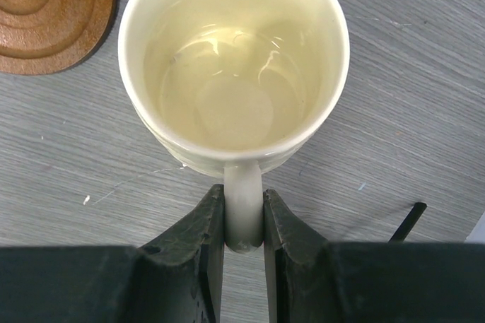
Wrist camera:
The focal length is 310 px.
What is the remaining forward travel for the fingers to reach the coaster near (32, 26) (millimeters)? A rough figure will do.
=> approximately 96mm
Left of the end effector or right of it, where's the coaster near (32, 26)?
=> left
